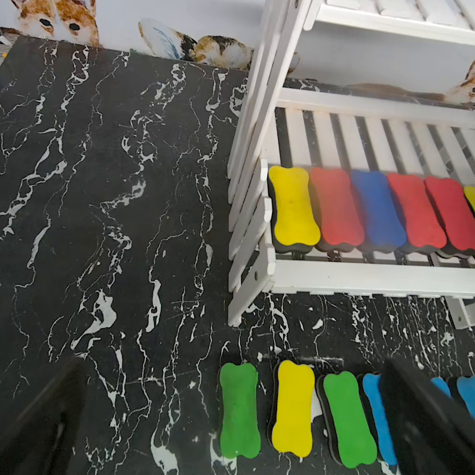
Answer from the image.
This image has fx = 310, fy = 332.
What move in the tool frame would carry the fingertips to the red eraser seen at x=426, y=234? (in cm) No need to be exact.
You'd move 16 cm to the right, 6 cm down and 16 cm forward.
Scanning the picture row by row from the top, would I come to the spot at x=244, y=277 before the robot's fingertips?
Yes.
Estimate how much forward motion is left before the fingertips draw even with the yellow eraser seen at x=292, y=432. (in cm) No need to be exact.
Looks like 11 cm.
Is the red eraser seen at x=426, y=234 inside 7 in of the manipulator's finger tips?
no
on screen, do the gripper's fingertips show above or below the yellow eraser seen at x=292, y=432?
In the photo, the gripper's fingertips are above the yellow eraser seen at x=292, y=432.
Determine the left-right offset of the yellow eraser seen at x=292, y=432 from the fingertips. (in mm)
About 54 mm to the right.
